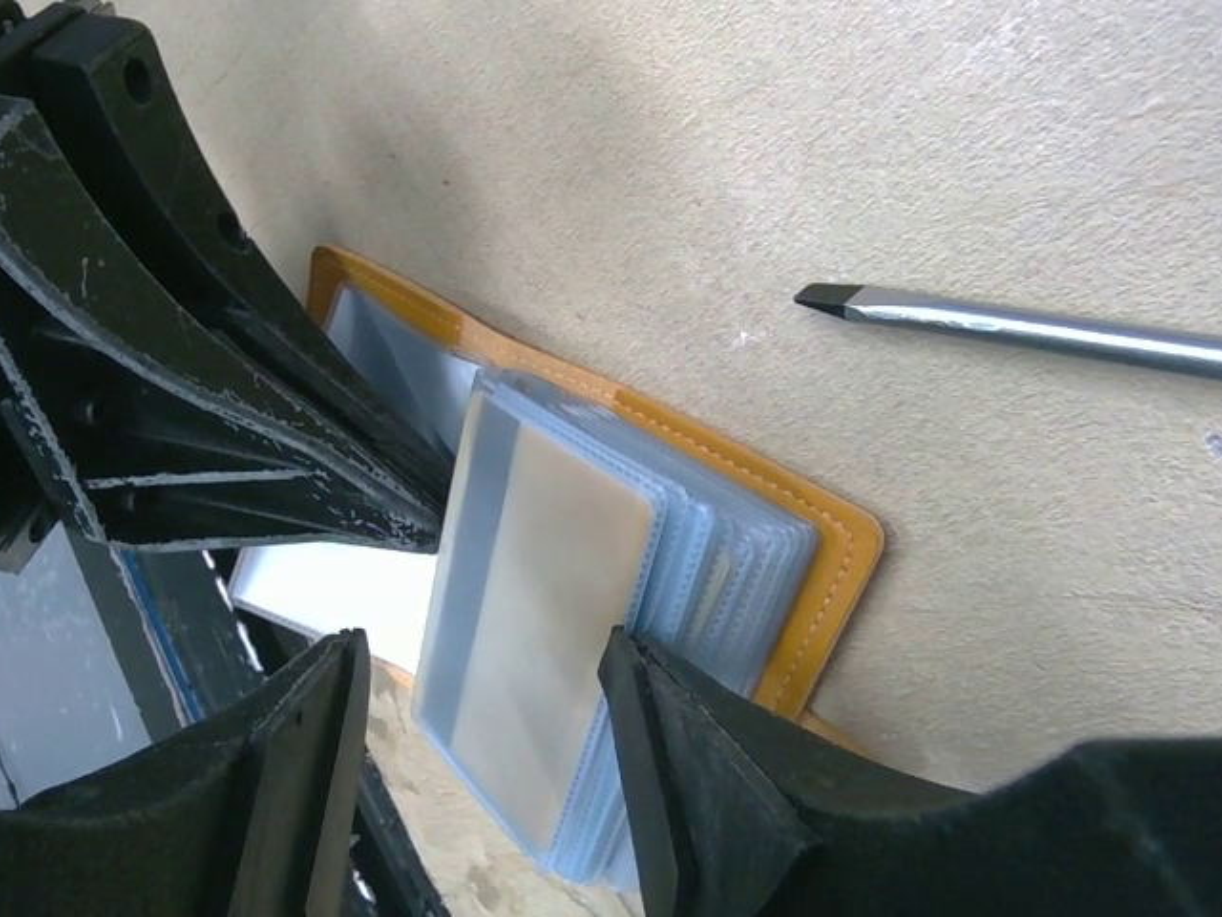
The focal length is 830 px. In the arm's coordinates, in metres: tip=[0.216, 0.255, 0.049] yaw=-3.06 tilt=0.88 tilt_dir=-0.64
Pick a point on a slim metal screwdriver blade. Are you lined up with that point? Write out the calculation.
Slim metal screwdriver blade: at (1198, 354)
Going straight down, the gripper lands at: (555, 585)
Offset right in the picture: about 0.089 m
Offset up in the picture: about 0.052 m
Picture right, in the arm's axes = (cos(yaw), sin(yaw)) = (cos(-3.06), sin(-3.06)) = (-0.997, -0.082)
Picture up, in the arm's axes = (-sin(yaw), cos(yaw)) = (0.082, -0.997)
Move = offset right * picture right + offset up * picture up = 0.089 * (-0.997, -0.082) + 0.052 * (0.082, -0.997) = (-0.084, -0.059) m
Target = tip + move = (0.216, 0.255) + (-0.084, -0.059) = (0.132, 0.196) m
Distance to move = sqrt((-0.084)^2 + (-0.059)^2) = 0.103 m
Lined up (within 0.02 m)? 0.103 >= 0.02, so no
